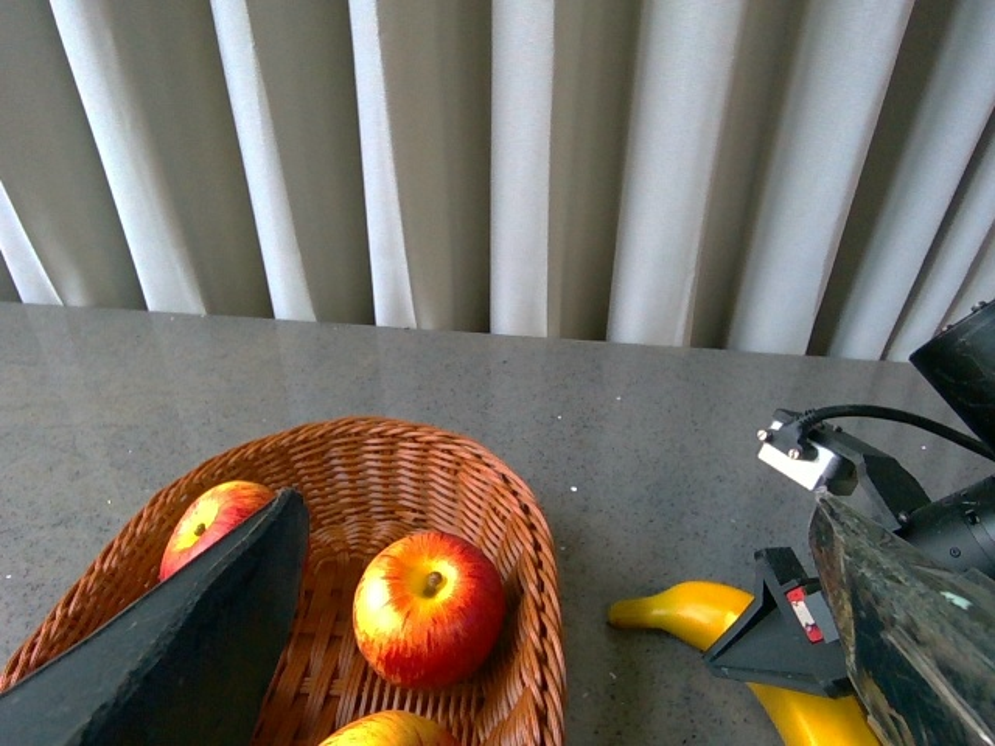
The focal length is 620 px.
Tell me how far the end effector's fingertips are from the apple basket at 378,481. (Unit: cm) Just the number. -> 33.0
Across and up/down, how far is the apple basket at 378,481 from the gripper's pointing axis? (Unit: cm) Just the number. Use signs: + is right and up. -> (-8.7, -19.7)
